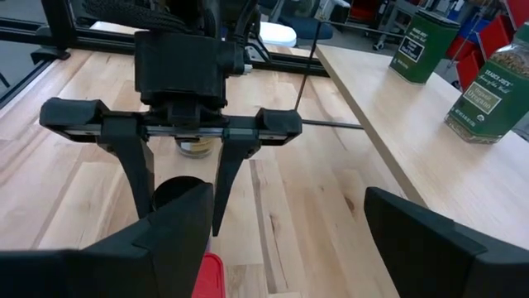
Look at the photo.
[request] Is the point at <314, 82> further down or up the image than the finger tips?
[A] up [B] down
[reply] A
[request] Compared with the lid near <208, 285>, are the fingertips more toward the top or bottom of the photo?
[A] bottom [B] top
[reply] B
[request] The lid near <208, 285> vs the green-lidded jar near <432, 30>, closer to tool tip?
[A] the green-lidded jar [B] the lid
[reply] B
